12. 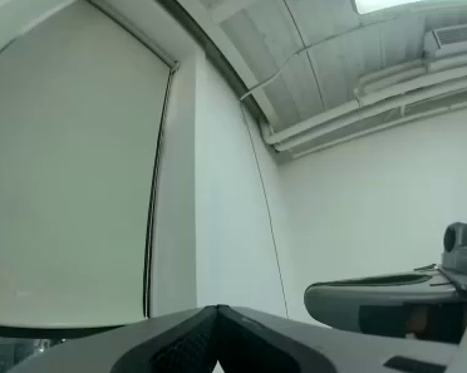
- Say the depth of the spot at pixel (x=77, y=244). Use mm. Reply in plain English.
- Maybe 390 mm.
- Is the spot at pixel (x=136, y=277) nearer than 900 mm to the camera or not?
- yes
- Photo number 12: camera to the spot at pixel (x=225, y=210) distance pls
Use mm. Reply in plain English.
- Roughly 751 mm from the viewpoint.
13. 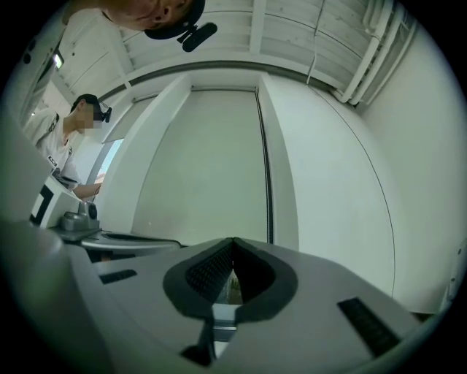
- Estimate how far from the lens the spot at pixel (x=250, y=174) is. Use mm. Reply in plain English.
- Depth: 600 mm.
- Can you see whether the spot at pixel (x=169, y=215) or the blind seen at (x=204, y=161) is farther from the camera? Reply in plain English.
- The blind seen at (x=204, y=161) lies farther out.
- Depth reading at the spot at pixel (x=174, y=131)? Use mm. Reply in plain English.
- Looks like 710 mm.
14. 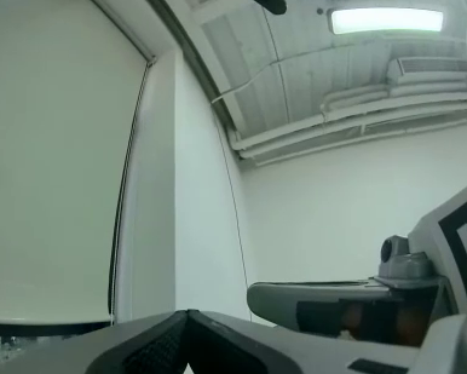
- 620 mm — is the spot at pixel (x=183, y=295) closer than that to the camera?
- yes
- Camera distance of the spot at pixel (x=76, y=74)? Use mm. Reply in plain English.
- Close to 464 mm.
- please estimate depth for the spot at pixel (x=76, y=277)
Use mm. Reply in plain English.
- 290 mm, roughly.
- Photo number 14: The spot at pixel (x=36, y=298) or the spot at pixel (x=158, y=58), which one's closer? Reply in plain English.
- Should be the spot at pixel (x=36, y=298).
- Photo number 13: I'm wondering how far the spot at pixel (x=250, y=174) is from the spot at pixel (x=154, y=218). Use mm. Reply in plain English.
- roughly 562 mm
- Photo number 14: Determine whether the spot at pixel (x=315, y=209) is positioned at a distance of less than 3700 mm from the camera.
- yes
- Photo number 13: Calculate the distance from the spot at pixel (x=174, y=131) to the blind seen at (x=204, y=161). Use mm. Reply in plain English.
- Close to 384 mm.
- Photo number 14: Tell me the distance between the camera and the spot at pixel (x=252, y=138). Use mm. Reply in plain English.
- I'd estimate 1882 mm.
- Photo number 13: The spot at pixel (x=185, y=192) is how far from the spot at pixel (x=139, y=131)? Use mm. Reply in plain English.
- Just about 425 mm.
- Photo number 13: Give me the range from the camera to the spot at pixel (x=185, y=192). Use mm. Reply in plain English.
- It's roughly 541 mm from the lens.
